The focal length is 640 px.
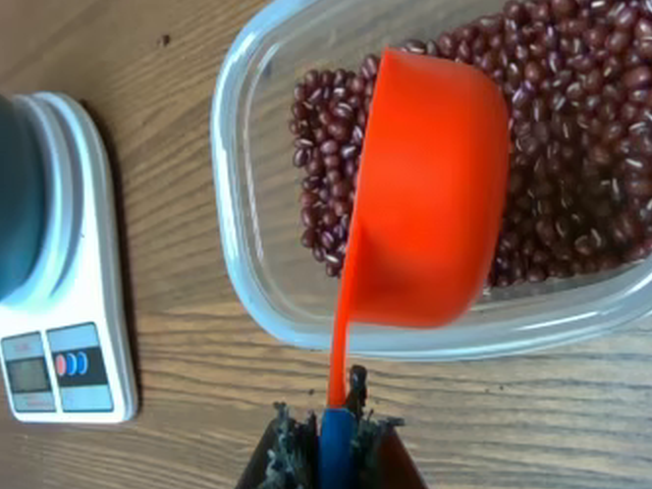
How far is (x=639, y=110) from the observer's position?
17.5cm

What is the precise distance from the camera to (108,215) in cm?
39.8

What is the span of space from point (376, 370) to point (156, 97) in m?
0.22

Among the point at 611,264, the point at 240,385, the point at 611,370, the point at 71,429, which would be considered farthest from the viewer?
the point at 71,429

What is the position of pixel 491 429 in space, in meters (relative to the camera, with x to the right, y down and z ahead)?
(0.062, 0.069, 0.239)

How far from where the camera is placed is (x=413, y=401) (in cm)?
26.3

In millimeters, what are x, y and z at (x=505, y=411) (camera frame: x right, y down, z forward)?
(67, 62, 235)

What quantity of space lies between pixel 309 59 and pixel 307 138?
2.9 centimetres

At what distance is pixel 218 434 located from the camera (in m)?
0.35

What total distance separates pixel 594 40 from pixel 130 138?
0.30m

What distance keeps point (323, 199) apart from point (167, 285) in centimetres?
17.6

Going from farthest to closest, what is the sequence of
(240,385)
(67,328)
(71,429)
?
(71,429)
(67,328)
(240,385)

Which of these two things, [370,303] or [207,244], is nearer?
[370,303]

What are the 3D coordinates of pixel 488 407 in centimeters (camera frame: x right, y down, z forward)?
(6.1, 6.1, 24.0)

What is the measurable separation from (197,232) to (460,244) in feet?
0.83

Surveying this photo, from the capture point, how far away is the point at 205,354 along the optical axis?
13.93 inches

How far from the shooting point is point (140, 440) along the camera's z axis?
1.303ft

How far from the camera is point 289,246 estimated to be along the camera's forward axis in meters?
0.23

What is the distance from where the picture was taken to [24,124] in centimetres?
38.6

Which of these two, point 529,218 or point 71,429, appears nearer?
point 529,218

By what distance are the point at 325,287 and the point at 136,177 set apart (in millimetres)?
213

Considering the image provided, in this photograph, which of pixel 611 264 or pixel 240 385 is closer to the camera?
pixel 611 264

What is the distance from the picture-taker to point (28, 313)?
441 millimetres
